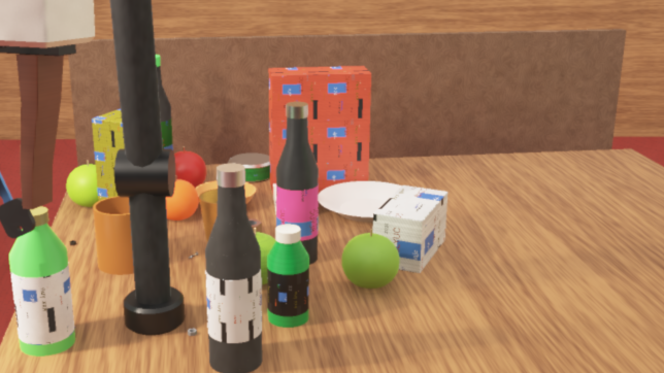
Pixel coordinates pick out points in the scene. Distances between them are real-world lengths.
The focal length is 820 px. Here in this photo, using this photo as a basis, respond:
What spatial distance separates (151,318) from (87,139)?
31.18 inches

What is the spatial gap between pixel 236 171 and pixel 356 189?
62.0 cm

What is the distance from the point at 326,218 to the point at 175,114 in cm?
49.4

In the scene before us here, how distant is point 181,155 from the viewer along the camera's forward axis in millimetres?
1442

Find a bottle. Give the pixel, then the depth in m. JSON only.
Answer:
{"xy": [233, 280], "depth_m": 0.870}

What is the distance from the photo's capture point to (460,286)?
3.692 ft

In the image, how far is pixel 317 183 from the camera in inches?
45.58

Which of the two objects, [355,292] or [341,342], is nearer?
[341,342]

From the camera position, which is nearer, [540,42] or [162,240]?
[162,240]

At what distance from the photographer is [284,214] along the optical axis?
3.797 ft

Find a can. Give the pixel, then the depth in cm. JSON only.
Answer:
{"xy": [254, 166], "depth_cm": 150.7}

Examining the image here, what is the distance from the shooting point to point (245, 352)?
0.902 metres

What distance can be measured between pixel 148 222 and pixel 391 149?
907 millimetres

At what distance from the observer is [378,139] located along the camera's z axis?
5.806 ft

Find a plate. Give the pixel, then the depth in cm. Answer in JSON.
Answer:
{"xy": [357, 198], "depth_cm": 143.5}

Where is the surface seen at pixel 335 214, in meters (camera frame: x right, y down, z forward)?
(0.006, 0.047, 1.372)

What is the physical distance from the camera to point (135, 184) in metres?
0.928

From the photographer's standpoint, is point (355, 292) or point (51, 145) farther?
point (355, 292)

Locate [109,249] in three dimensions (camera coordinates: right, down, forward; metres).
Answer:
(-0.308, 0.088, 1.130)

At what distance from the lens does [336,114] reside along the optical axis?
142.5 cm
